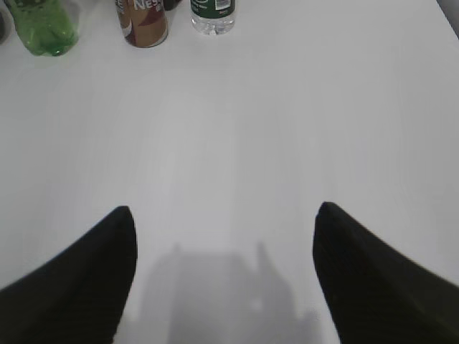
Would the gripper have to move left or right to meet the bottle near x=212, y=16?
left

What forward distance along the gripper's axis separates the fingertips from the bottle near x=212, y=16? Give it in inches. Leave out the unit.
12.5

